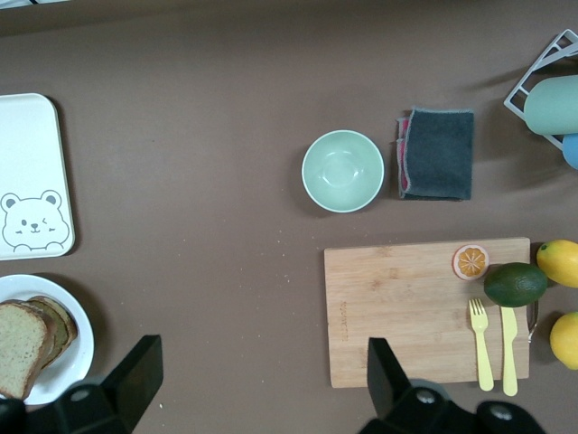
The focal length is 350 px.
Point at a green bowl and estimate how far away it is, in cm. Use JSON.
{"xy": [341, 171], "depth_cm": 55.3}
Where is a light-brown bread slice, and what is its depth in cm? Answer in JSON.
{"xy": [27, 330], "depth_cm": 54.4}
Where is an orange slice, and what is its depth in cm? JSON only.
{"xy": [470, 258], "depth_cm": 55.6}
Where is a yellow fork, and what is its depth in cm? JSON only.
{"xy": [479, 316], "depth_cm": 55.9}
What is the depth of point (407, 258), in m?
0.563
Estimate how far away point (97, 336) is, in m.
0.609
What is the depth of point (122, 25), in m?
0.554
